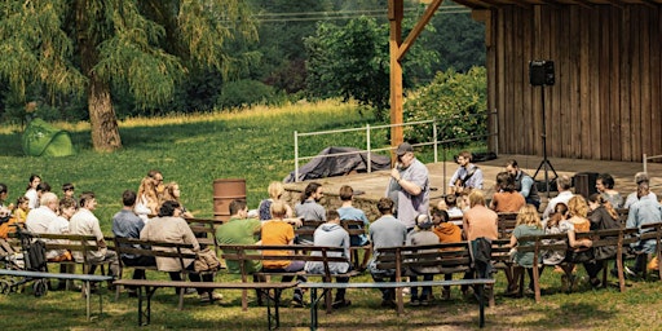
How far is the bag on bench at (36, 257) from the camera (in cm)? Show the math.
Edges: (37, 240), (39, 271)
Physical size ≈ 33.9 cm
Apparent size = √((39 − 37)² + (271 − 240)²) = 31 px
Focal length ≈ 1530 px
Depth = focal length × physical size ÷ apparent size = 1530 × 33.9 ÷ 31 = 1673.1 cm
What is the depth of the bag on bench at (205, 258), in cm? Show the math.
Edges: (193, 262), (220, 262)
Physical size ≈ 27.7 cm
Apparent size = 220 − 193 = 27 px
Depth = focal length × physical size ÷ apparent size = 1530 × 27.7 ÷ 27 = 1569.7 cm
